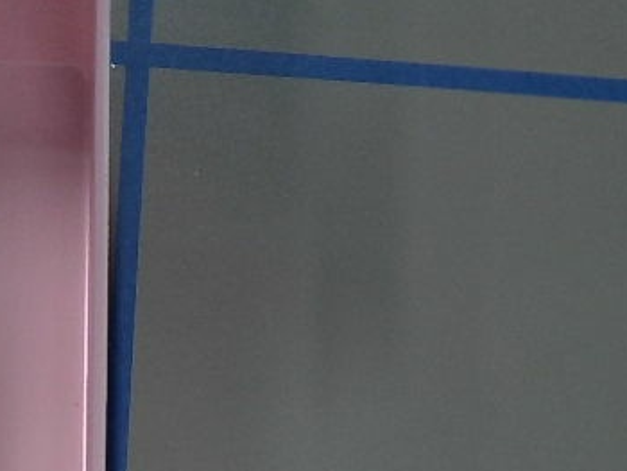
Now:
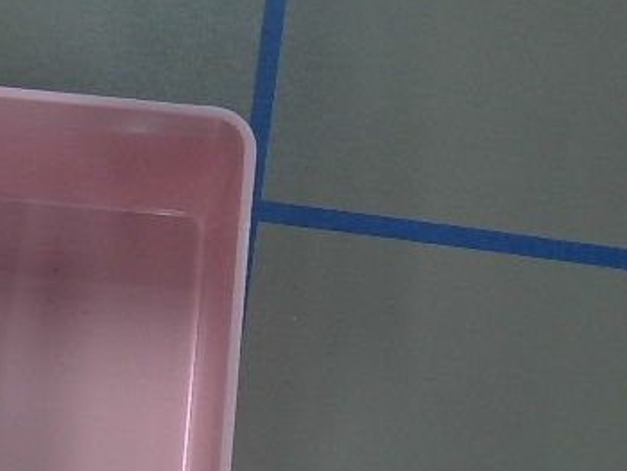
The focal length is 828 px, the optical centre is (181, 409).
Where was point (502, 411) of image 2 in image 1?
[429, 263]
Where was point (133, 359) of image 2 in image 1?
[20, 231]
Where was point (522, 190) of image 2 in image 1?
[441, 16]
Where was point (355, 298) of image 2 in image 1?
[262, 148]
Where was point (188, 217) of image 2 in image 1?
[70, 66]
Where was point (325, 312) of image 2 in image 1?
[230, 166]
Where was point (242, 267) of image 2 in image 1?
[101, 87]
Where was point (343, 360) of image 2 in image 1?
[252, 219]
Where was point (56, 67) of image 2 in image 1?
out of view
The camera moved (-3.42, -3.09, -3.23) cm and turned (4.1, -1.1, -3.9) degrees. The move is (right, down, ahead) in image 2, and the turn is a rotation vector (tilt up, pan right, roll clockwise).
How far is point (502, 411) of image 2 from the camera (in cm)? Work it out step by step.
Same point in image 1: (429, 263)
Lens distortion: small
With the camera's turn undone = (429, 263) rotated by (-4.1, 1.1, 3.9) degrees = (451, 340)
Parallax in y = 340 - 411 = -71 px
Pixels from centre = 340 - 409 = -69 px
Depth = (focal length · move down - pixels from centre · move ahead) / parallax = (828 · (-3.09) - (-69) · (-3.23)) / (-71) = (-2558.52 - 222.87) / (-71) = -2781.39 / (-71) = 39.2 cm
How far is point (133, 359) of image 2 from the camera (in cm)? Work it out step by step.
Same point in image 1: (20, 231)
Lens distortion: small
With the camera's turn undone = (20, 231) rotated by (-4.1, 1.1, 3.9) degrees = (49, 283)
Parallax in x = 49 - 133 = -84 px
Pixels from centre = 49 - 181 = -132 px
Depth = (focal length · move right - pixels from centre · move ahead) / parallax = (828 · (-3.42) - (-132) · (-3.23)) / (-84) = (-2831.76 - 426.36) / (-84) = -3258.12 / (-84) = 38.8 cm
